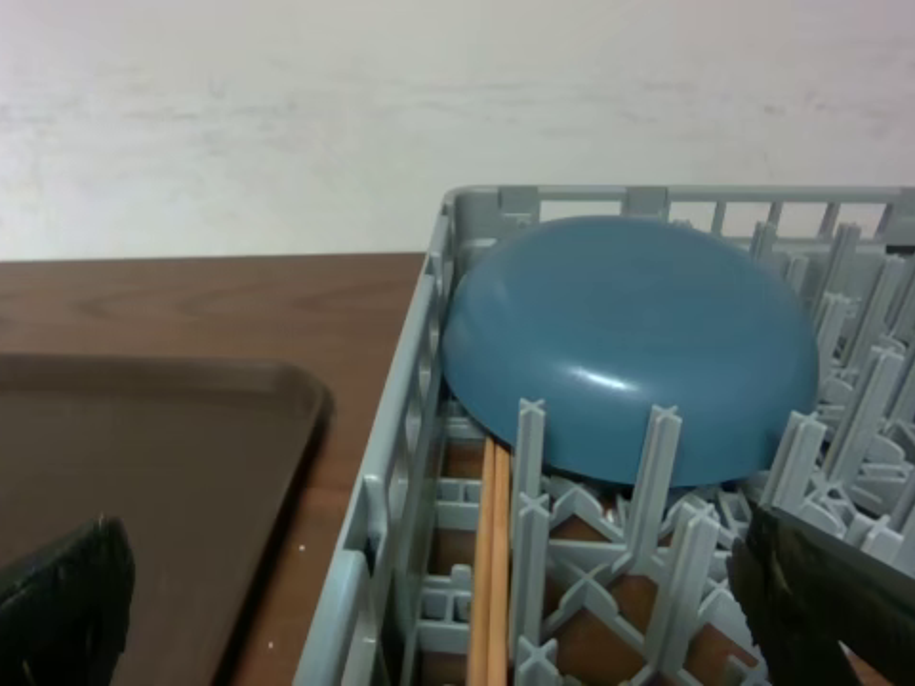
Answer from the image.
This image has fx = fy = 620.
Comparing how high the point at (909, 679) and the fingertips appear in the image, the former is lower.
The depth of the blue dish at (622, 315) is 29.2 cm.
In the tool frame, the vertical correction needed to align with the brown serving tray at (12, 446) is 14.5 cm down.
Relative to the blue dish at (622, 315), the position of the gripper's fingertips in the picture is lower.
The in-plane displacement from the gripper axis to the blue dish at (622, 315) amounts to 9.3 cm to the right and 3.9 cm down.
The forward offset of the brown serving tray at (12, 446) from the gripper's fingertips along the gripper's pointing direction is 24.3 cm.
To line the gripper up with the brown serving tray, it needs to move 25.4 cm to the left.
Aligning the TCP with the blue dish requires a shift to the right.
